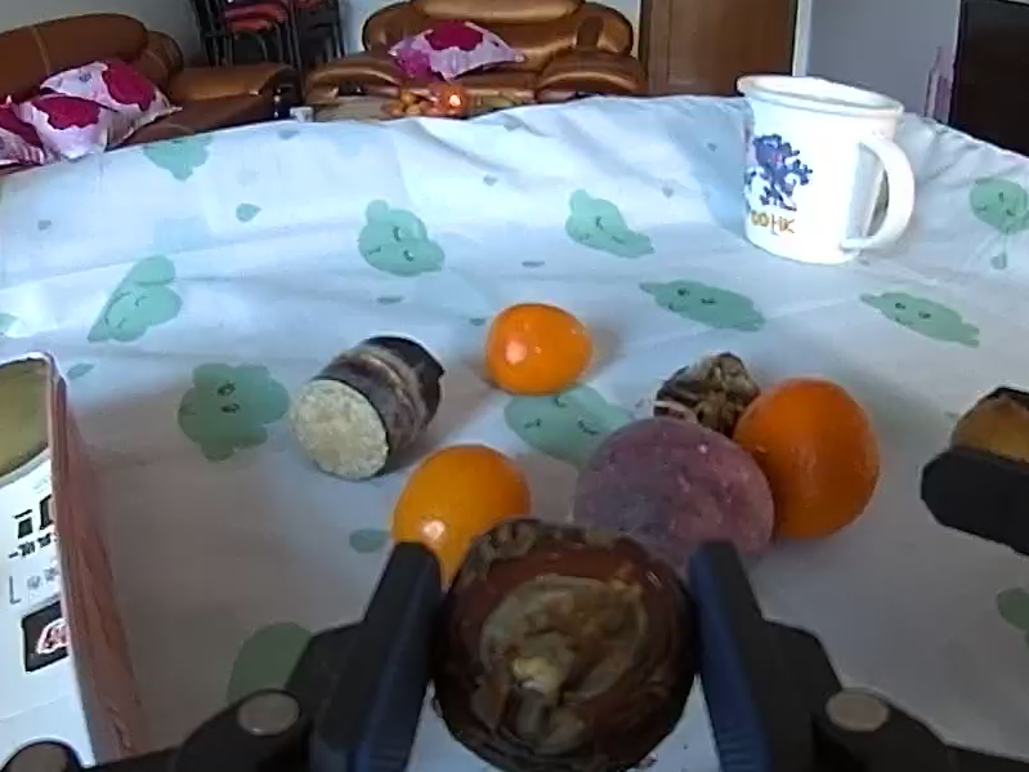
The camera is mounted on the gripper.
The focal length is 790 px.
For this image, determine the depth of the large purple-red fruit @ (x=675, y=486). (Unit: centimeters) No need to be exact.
approx. 18 cm
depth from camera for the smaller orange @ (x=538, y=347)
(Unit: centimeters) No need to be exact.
approx. 29 cm
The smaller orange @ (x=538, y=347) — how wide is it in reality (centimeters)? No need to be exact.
approx. 4 cm
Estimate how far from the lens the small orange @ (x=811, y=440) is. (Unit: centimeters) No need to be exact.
approx. 21 cm
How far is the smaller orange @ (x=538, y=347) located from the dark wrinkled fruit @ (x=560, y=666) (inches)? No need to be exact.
approx. 8 in
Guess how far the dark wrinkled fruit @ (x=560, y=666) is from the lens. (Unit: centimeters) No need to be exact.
approx. 10 cm
